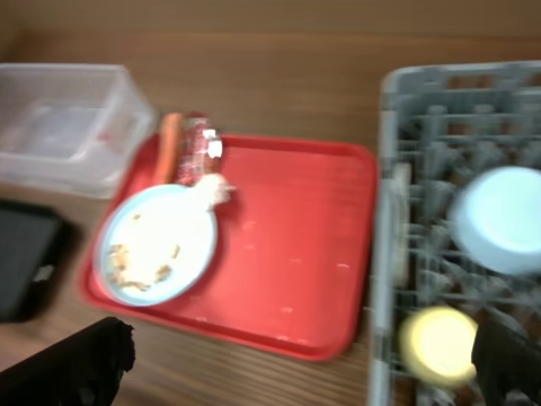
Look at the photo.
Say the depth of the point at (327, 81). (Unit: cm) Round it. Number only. 61
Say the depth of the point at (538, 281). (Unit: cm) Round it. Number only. 38
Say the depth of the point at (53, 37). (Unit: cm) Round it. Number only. 90
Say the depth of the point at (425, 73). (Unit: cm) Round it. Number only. 45
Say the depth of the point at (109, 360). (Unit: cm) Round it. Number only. 9
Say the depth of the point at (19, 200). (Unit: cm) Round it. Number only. 69
